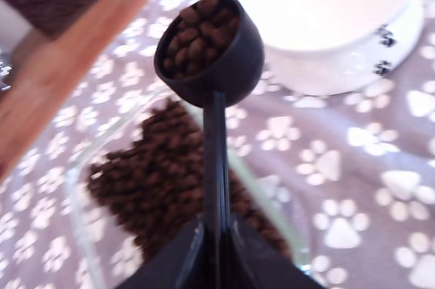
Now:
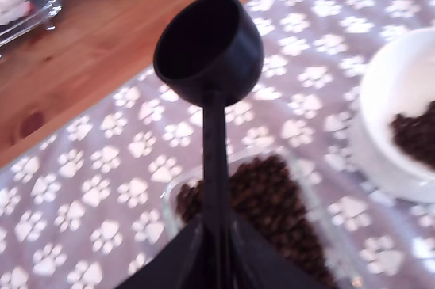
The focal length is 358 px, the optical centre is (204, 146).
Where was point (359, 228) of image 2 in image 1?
[291, 144]
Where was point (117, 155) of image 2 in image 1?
[61, 172]
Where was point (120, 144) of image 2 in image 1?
[63, 161]
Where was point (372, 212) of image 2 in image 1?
[300, 121]
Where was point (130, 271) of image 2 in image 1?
[78, 280]
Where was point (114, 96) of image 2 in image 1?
[55, 120]
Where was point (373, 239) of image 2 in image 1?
[306, 150]
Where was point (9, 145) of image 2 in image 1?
out of view
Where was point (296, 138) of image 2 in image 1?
hidden
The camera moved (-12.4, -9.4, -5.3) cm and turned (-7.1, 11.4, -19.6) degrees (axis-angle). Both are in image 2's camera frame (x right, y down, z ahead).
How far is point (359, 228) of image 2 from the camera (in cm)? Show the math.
Match in image 1: (291, 144)
Lens distortion: small
Corrected for the turn = (291, 144) rotated by (7.1, -11.4, 19.6) degrees = (223, 118)
Disparity in x = 223 - 359 = -136 px
Pixels from centre = 223 - 204 = 19 px
Depth = (focal length × move right - pixels from centre × move ahead) / disparity = (358 × (-12.4) - 19 × (-5.3)) / (-136) = (-4439.2 - (-100.7)) / (-136) = -4338.5 / (-136) = 31.9 cm
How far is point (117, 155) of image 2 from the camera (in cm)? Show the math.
Match in image 1: (61, 172)
Lens distortion: small
Corrected for the turn = (61, 172) rotated by (7.1, -11.4, 19.6) degrees = (-23, 60)
Disparity in x = -23 - 117 = -140 px
Pixels from centre = -23 - 204 = -227 px
Depth = (focal length × move right - pixels from centre × move ahead) / disparity = (358 × (-12.4) - (-227) × (-5.3)) / (-140) = (-4439.2 - 1203.1) / (-140) = -5642.3 / (-140) = 40.3 cm
